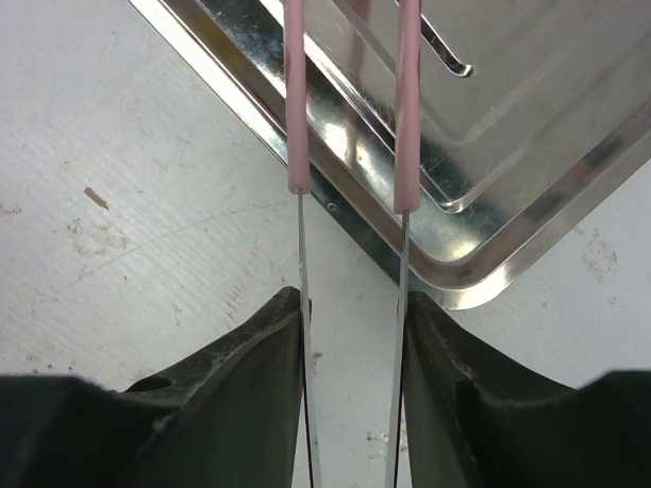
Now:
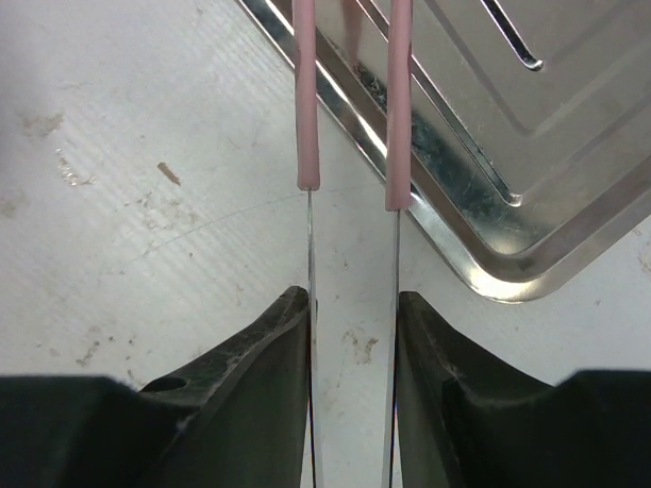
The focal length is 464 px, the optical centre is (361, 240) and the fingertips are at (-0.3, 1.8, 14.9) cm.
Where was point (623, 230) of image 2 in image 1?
[564, 229]
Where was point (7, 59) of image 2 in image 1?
out of view
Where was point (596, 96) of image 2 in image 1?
[526, 97]
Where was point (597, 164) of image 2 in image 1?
[533, 165]
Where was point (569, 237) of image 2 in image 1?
[509, 240]
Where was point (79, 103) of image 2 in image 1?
out of view
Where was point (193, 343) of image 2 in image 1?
[135, 366]
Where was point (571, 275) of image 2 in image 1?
[514, 278]
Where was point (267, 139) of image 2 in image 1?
[193, 159]
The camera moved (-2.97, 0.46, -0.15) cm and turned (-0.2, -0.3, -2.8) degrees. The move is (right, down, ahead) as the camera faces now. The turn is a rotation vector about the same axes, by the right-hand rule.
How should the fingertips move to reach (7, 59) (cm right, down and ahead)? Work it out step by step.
Same point in image 1: out of view, so can't triangulate
Depth by eye ≈ 18.7 cm
Right of the camera ≈ -14.5 cm
Down from the camera ≈ -7.5 cm
From the fingertips = (right, down, depth) - fingertips = (-14.5, -7.5, 18.7) - (-0.3, 1.8, 14.9) = (-14.2, -9.3, 3.8) cm
Is that point where the fingertips would close? no
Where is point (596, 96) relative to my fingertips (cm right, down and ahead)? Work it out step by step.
Same point in image 1: (526, 97)
Lens distortion: small
With the camera's turn undone = (526, 97) rotated by (0.2, 0.3, 2.8) degrees = (536, 103)
Shift in x = 536 - 596 = -60 px
Pixels from centre = 536 - 361 = 175 px
Depth = (focal length × move right - pixels from centre × move ahead) / shift = (464 × (-2.97) - 175 × (-0.15)) / (-60) = (-1378.08 - (-26.25)) / (-60) = -1351.83 / (-60) = 22.5 cm
Right of the camera ≈ 11.5 cm
Down from the camera ≈ -7.1 cm
From the fingertips = (right, down, depth) - fingertips = (11.5, -7.1, 22.5) - (-0.3, 1.8, 14.9) = (11.8, -8.9, 7.6) cm
Is that point where the fingertips would close? no
